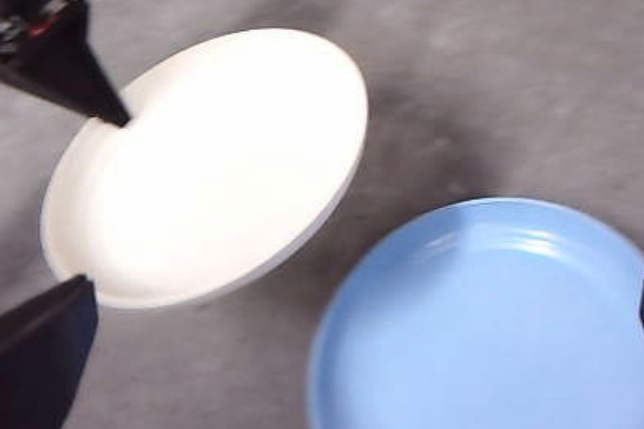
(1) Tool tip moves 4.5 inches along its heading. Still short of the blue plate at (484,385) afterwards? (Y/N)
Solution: Y.
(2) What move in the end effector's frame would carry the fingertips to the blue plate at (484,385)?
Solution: 6.2 centimeters right, 20.8 centimeters down, 21.9 centimeters forward.
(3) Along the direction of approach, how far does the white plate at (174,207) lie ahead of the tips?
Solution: 27.0 centimeters.
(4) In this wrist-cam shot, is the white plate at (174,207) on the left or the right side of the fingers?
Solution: Left.
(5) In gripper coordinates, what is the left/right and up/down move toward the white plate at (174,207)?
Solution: 11.0 centimeters left, 12.7 centimeters down.
